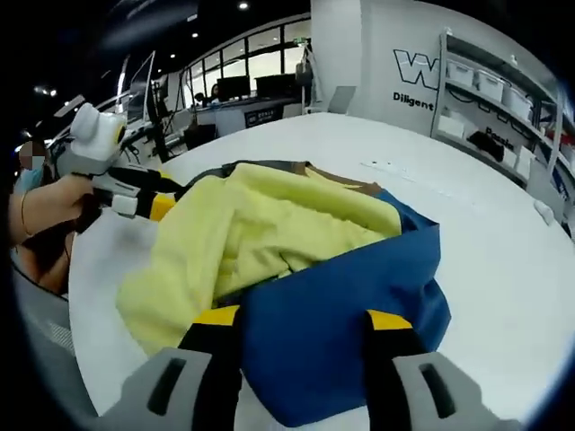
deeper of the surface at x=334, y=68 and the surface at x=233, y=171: surface at x=334, y=68
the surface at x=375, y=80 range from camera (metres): 1.731
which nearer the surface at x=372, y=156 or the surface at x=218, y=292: surface at x=218, y=292
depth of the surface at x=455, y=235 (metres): 0.192
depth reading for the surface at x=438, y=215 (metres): 0.224
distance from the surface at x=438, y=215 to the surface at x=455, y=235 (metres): 0.044
